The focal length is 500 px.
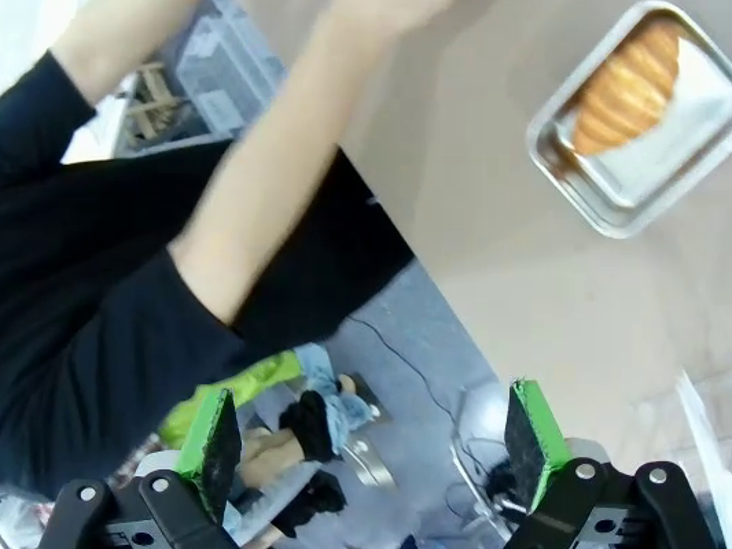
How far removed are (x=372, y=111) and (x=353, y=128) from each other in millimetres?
37

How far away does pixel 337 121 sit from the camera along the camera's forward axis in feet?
1.345

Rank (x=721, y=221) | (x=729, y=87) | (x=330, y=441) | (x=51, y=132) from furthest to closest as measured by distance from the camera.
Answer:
(x=330, y=441) → (x=51, y=132) → (x=721, y=221) → (x=729, y=87)

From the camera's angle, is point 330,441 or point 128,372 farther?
point 330,441

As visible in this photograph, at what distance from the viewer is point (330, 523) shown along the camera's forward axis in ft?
10.784

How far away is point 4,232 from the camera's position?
404 millimetres

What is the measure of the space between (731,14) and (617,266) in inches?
10.60

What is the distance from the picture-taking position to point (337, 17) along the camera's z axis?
372 millimetres

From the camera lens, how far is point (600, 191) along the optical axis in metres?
0.434

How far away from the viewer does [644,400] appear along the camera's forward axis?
491mm

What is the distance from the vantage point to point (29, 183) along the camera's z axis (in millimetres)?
438

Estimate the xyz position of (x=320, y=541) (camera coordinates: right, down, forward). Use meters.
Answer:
(-0.349, 2.131, 3.566)

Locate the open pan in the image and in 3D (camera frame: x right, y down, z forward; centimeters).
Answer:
[562,177], at (17.8, -8.6, 42.0)

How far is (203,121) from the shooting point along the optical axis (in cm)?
198.3

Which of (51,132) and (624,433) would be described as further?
(624,433)

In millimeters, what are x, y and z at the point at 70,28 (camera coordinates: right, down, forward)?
(-290, -240, 385)

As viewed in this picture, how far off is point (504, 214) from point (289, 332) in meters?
0.319

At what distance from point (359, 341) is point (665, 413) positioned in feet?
5.710
